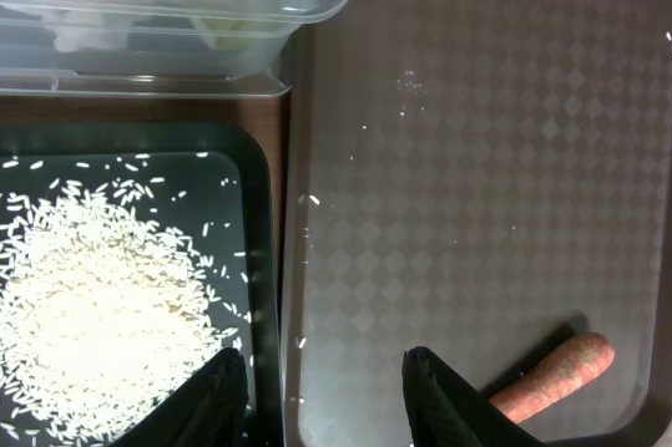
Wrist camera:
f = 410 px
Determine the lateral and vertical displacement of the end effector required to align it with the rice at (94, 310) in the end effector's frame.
left by 11.4 centimeters, down by 5.6 centimeters
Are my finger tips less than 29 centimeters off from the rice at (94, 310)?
yes
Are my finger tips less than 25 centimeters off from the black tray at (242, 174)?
yes
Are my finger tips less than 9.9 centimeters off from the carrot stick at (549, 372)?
no
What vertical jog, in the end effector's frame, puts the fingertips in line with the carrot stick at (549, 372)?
down by 12.6 centimeters
